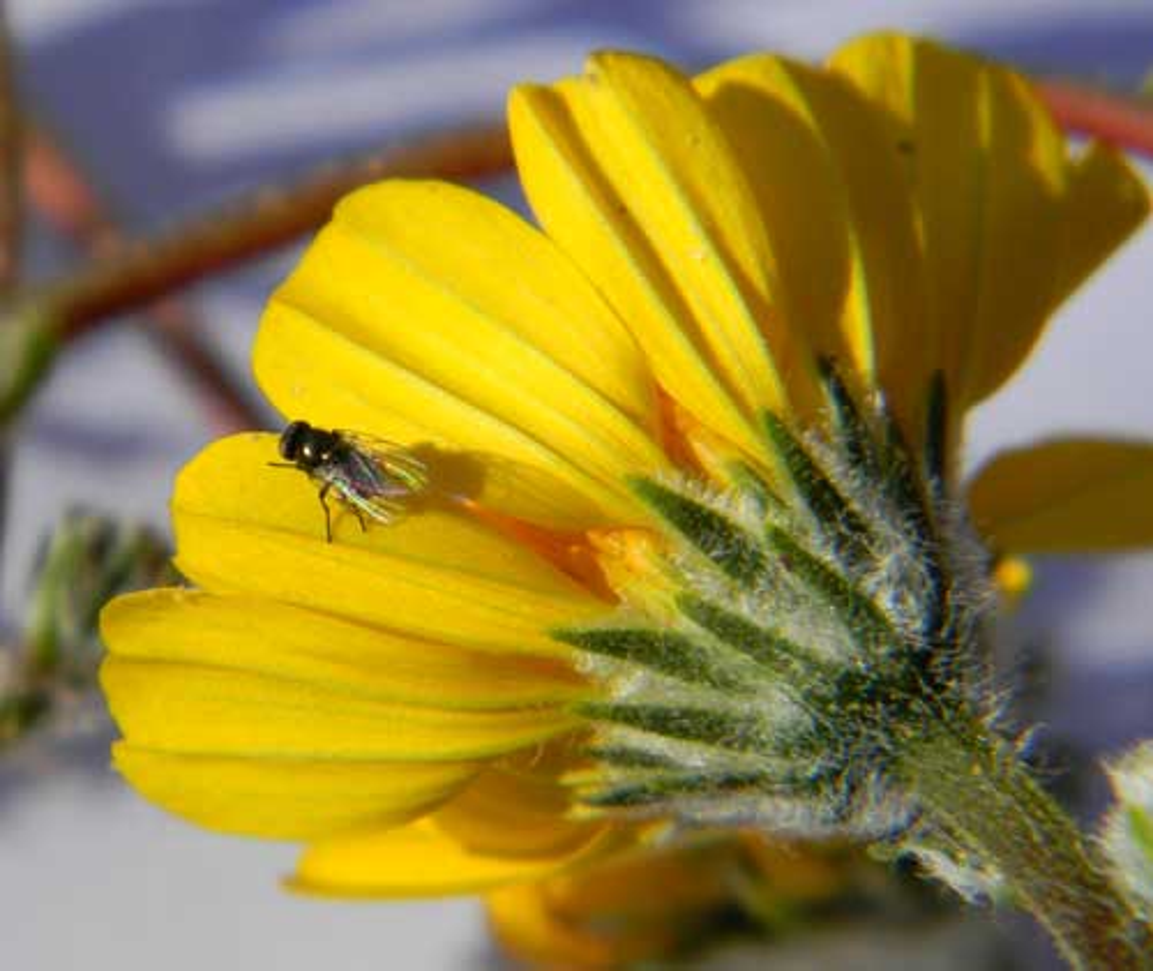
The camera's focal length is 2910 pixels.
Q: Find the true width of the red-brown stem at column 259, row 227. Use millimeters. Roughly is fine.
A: 2 millimetres.
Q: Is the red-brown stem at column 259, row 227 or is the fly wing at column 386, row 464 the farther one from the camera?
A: The red-brown stem.
